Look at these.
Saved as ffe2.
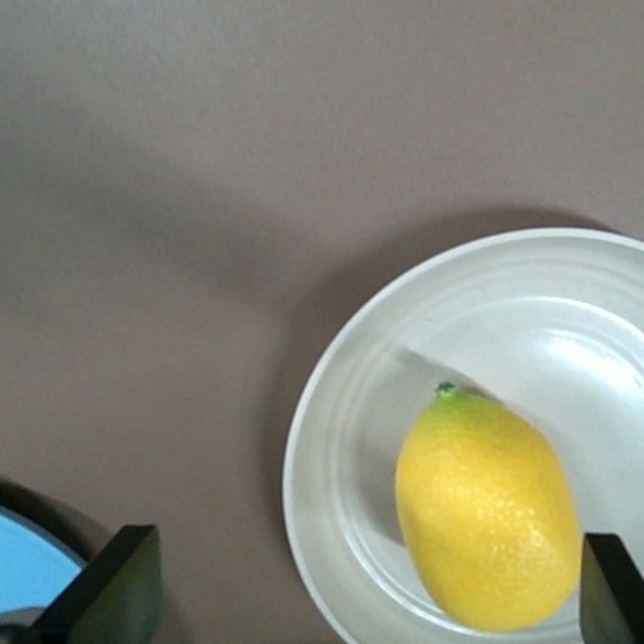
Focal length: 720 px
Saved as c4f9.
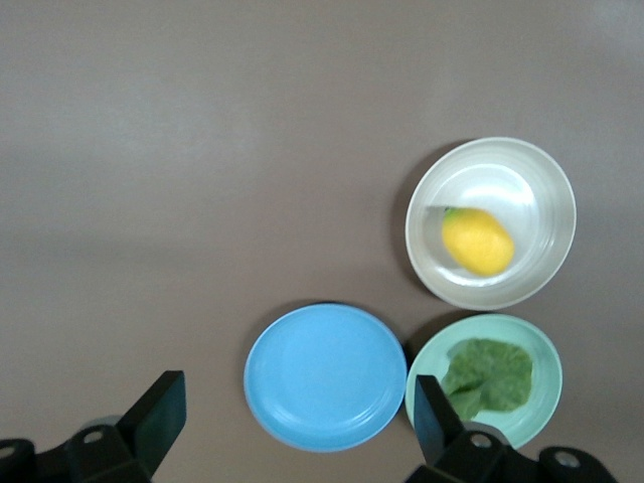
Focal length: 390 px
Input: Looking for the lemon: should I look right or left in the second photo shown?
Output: right
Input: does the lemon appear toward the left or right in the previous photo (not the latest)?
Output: right
